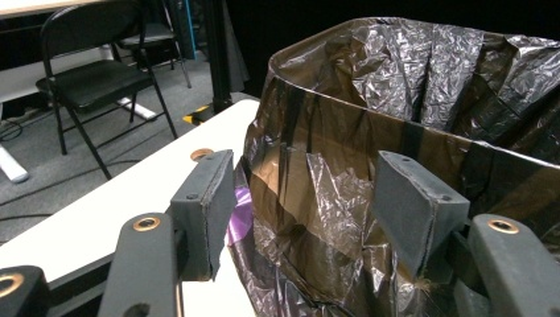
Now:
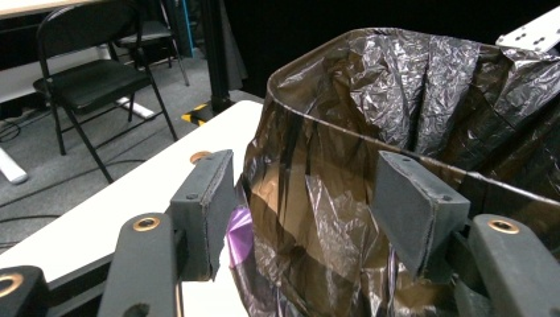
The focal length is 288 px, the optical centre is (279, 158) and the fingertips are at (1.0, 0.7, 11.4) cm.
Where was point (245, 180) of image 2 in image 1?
[245, 161]
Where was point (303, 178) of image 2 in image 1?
[304, 156]
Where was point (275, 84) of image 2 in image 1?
[277, 64]
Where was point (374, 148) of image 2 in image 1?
[377, 121]
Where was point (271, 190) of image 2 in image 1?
[271, 171]
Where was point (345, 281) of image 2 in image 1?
[346, 259]
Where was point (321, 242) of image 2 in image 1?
[322, 219]
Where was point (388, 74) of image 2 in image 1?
[391, 62]
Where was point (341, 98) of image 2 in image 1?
[343, 86]
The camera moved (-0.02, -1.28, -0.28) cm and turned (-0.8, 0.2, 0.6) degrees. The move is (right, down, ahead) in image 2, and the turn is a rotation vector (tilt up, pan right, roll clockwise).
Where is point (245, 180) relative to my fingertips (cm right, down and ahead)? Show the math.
Match in image 1: (245, 161)
Lens distortion: small
With the camera's turn undone = (245, 161) rotated by (0.8, -0.2, -0.6) degrees = (244, 157)
Shift in y = 157 − 180 = -23 px
Pixels from centre = 157 − 158 = -1 px
Depth = (focal length × move down − pixels from centre × move ahead) ÷ shift = (288 × (-1.28) − (-1) × (-0.28)) ÷ (-23) = (-368.64 − 0.28) ÷ (-23) = -368.92 ÷ (-23) = 16.0 cm
Right of the camera = (x − centre x) × depth ÷ focal length = (245 − 279) × 16.0 ÷ 288 = -1.9 cm
Down from the camera = (y − centre y) × depth ÷ focal length = (180 − 158) × 16.0 ÷ 288 = 1.2 cm
Offset = (right, down, depth) − fingertips = (-1.9, 1.2, 16.0) − (1.0, 0.7, 11.4) = (-2.9, 0.5, 4.6) cm
Between the fingers? no
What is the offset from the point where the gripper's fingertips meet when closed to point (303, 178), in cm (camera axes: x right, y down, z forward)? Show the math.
Match in image 1: (304, 156)
Lens distortion: small
With the camera's turn undone = (304, 156) rotated by (0.8, -0.2, -0.6) degrees = (303, 152)
Shift in y = 152 − 178 = -26 px
Pixels from centre = 152 − 158 = -6 px
Depth = (focal length × move down − pixels from centre × move ahead) ÷ shift = (288 × (-1.28) − (-6) × (-0.28)) ÷ (-26) = (-368.64 − 1.68) ÷ (-26) = -370.32 ÷ (-26) = 14.2 cm
Right of the camera = (x − centre x) × depth ÷ focal length = (303 − 279) × 14.2 ÷ 288 = 1.2 cm
Down from the camera = (y − centre y) × depth ÷ focal length = (178 − 158) × 14.2 ÷ 288 = 1.0 cm
Offset = (right, down, depth) − fingertips = (1.2, 1.0, 14.2) − (1.0, 0.7, 11.4) = (0.2, 0.3, 2.8) cm
Between the fingers? no
